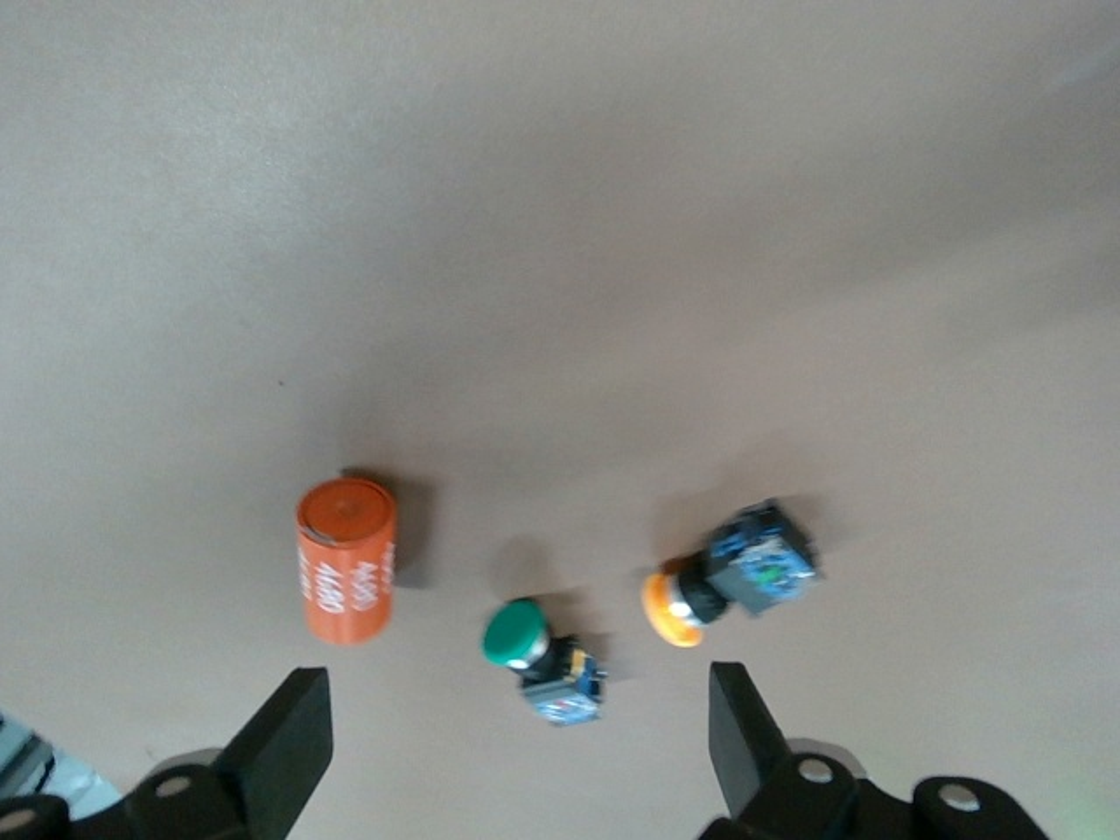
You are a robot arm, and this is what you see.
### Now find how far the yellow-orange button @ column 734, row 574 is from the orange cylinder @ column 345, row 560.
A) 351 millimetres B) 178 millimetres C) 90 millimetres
B

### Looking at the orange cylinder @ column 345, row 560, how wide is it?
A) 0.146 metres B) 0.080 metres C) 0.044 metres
C

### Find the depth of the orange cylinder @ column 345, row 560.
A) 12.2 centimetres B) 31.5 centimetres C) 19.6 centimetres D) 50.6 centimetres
B

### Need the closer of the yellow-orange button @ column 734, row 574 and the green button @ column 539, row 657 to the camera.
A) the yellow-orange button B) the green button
A

